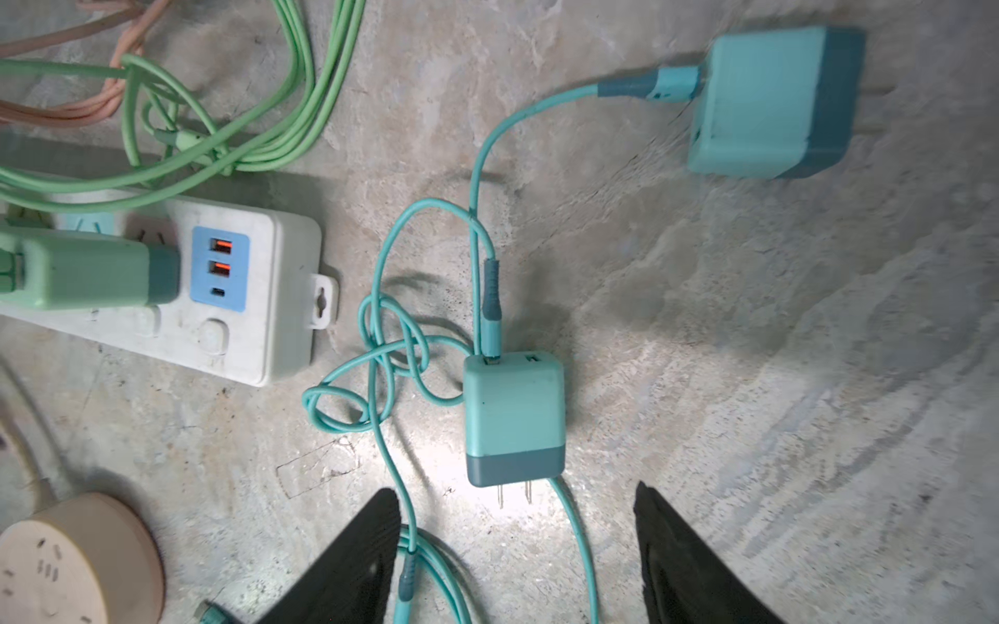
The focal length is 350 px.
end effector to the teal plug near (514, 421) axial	42 millimetres
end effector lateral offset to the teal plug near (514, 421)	right: 2 millimetres
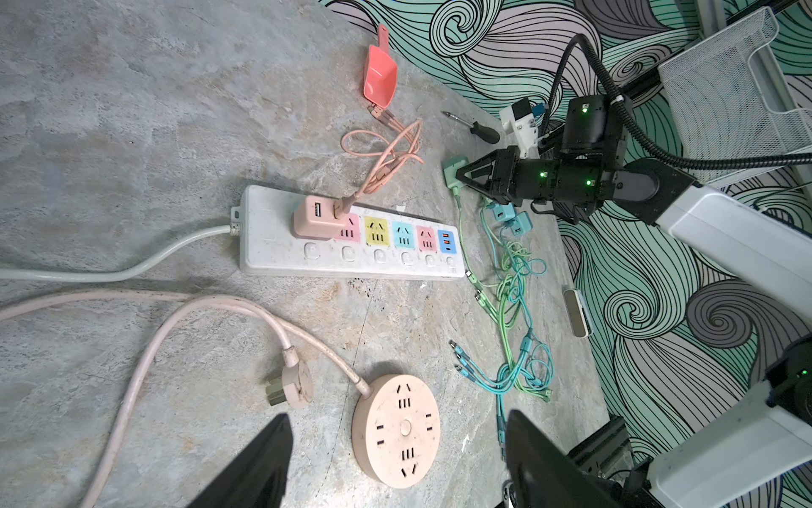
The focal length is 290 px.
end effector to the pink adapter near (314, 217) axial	182 millimetres
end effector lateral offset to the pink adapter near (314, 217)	left: 73 millimetres
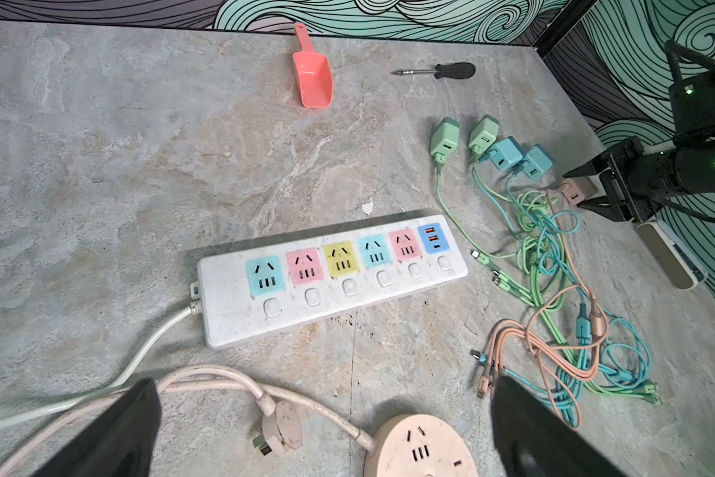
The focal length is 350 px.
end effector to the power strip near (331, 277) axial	228 millimetres
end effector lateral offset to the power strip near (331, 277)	right: 9 millimetres
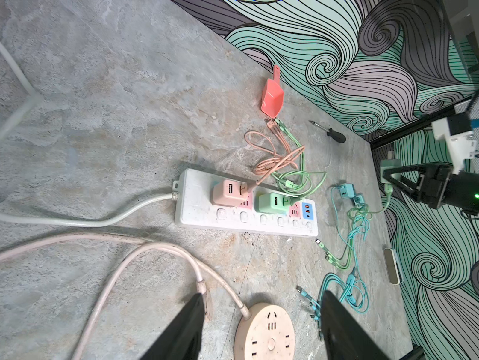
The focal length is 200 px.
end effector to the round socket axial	119 millimetres
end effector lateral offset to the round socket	right: 5 millimetres
